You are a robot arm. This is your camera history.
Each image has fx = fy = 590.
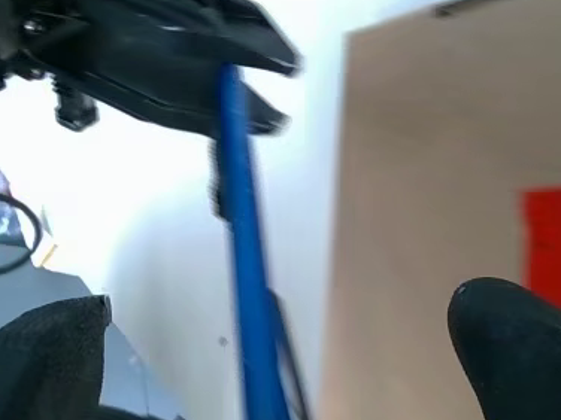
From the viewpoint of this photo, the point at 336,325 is 164 mm away.
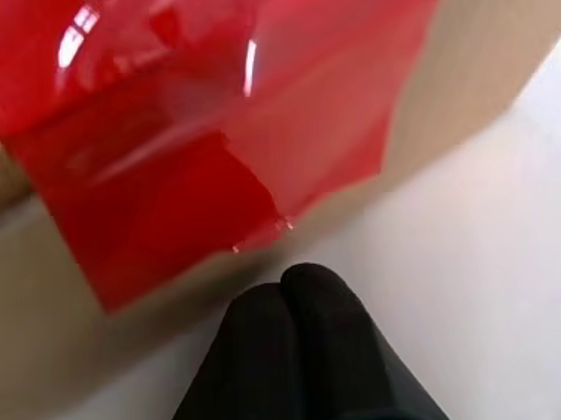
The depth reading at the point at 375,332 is 69 mm.
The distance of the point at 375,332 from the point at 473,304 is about 35 mm.
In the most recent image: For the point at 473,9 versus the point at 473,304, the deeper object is the point at 473,304.
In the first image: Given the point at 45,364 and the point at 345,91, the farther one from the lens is the point at 345,91.
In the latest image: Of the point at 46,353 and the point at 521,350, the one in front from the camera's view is the point at 46,353.
